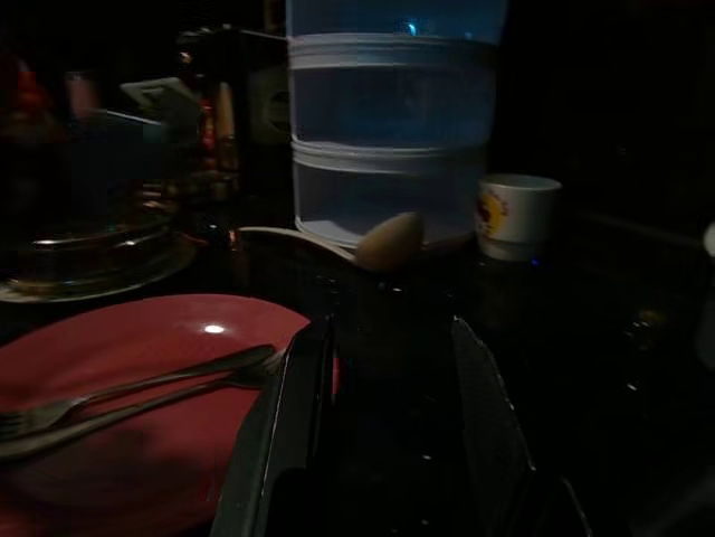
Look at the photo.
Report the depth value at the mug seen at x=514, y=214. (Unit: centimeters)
Roughly 47.4cm.

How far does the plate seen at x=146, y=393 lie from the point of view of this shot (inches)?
Roughly 11.1in.

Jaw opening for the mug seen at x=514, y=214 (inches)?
Roughly 3.0in.

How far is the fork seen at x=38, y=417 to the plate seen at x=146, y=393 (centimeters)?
Roughly 5.5cm.

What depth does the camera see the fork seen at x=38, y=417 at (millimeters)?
Roughly 253mm.

